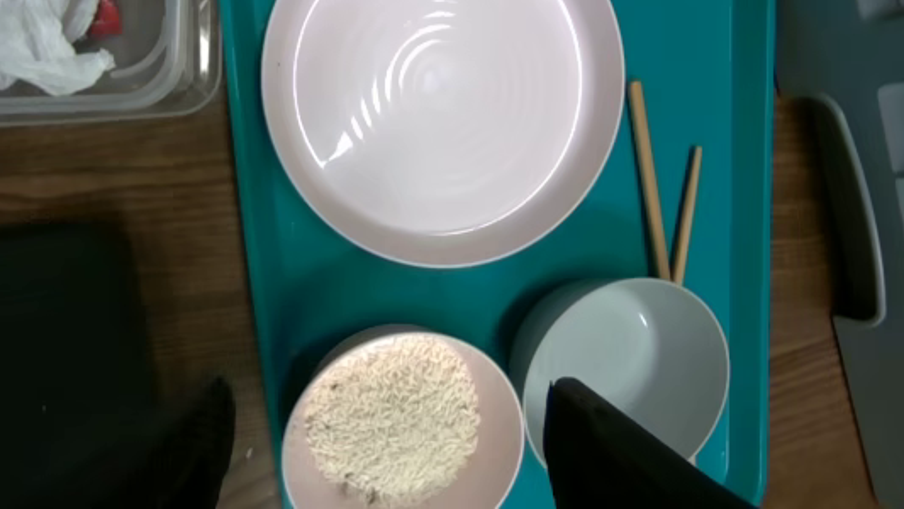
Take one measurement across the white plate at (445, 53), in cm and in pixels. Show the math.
Actual size ≈ 18.7 cm
Edge pixels: (263, 82), (623, 82)
Size in the image = 623 − 263 = 360 px
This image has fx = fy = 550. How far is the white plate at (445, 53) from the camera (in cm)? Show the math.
Depth = focal length × actual size ÷ size in the image = 550 × 18.7 ÷ 360 = 28.6 cm
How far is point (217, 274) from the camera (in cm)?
28.5
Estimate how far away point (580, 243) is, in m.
0.321
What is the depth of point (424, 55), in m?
0.285
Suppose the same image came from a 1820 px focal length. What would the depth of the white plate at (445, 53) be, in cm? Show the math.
Depth = focal length × actual size ÷ size in the image = 1820 × 18.7 ÷ 360 = 94.5 cm
